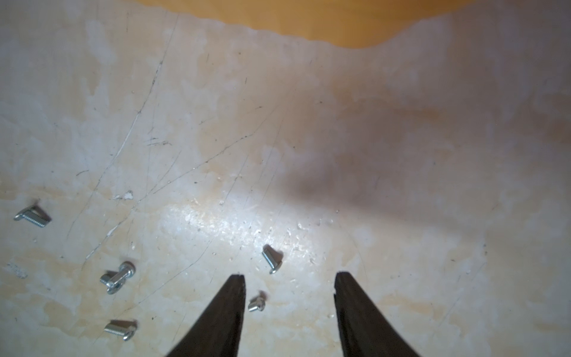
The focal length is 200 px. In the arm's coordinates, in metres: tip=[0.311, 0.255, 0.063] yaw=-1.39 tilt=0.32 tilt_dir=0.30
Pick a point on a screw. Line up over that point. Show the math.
Screw: pixel (114, 329)
Going straight down, the gripper lands at: (290, 239)
Error right in the image ≈ -0.143 m
Error up in the image ≈ -0.077 m
Image right, in the arm's axes = (cos(yaw), sin(yaw)) = (cos(-1.39), sin(-1.39)) = (0.180, -0.984)
Image up, in the arm's axes = (-sin(yaw), cos(yaw)) = (0.984, 0.180)
Move = error right × image right + error up × image up = -0.143 × (0.180, -0.984) + (-0.077) × (0.984, 0.180) = (-0.102, 0.127) m
Target = tip + move = (0.311, 0.255) + (-0.102, 0.127) = (0.209, 0.382) m
Distance to move = √((-0.102)² + 0.127²) = 0.163 m
Lined up already (within 0.02 m)? 0.163 ≥ 0.02, so no
